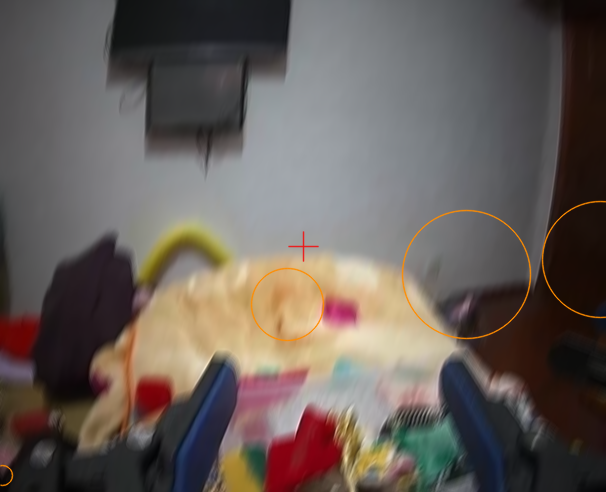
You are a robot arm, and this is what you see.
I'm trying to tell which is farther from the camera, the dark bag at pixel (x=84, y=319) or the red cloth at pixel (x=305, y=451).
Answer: the dark bag
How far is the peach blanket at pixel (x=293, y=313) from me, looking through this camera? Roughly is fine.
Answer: ~79 cm
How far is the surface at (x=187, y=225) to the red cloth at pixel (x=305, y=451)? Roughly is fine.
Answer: ~142 cm
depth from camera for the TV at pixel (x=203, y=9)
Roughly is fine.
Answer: ~121 cm
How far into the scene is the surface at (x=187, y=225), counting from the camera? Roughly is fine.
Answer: ~152 cm
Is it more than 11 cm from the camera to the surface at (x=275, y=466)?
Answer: yes
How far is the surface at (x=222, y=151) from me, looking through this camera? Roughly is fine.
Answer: ~147 cm
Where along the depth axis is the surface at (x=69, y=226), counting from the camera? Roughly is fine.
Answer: ~136 cm
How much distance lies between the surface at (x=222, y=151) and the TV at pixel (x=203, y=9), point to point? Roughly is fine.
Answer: ~61 cm
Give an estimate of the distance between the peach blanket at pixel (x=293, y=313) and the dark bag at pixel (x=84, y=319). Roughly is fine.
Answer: ~48 cm
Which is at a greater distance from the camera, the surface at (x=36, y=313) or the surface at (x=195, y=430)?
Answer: the surface at (x=36, y=313)
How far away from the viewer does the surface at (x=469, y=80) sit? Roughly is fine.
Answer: ~166 cm
